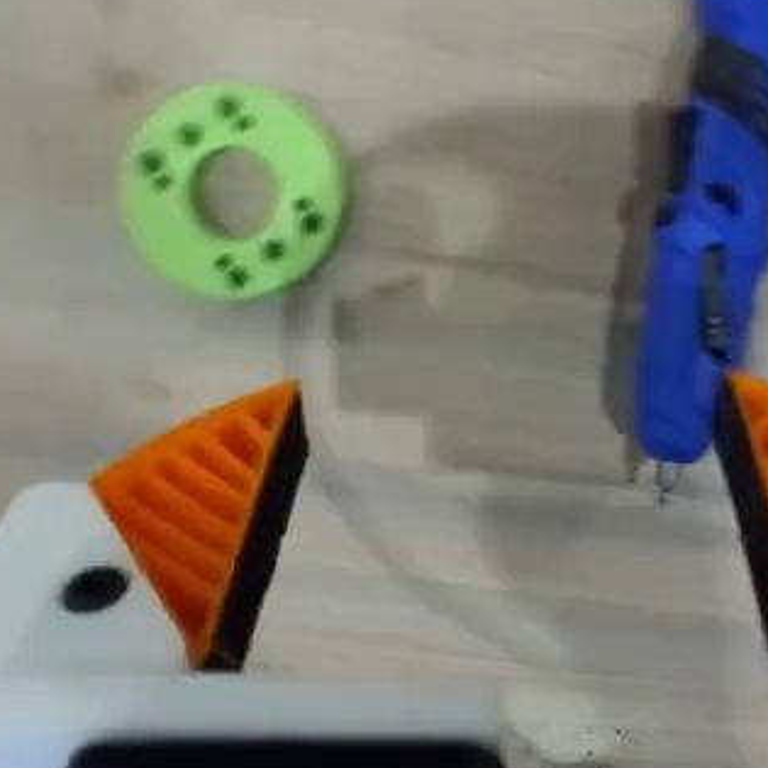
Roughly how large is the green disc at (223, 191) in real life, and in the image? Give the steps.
Real span ≈ 9.0 cm
Opposite edges: (120, 191), (342, 191)
Span in pixels = 342 - 120 = 222 px
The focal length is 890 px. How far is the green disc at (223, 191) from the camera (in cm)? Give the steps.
Depth = focal length × real span / span in pixels = 890 × 9.0 / 222 = 36.1 cm
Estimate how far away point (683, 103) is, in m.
0.395
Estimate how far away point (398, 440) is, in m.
0.412
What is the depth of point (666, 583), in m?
0.436
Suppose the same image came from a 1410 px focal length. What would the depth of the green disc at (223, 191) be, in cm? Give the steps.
Depth = focal length × real span / span in pixels = 1410 × 9.0 / 222 = 57.2 cm
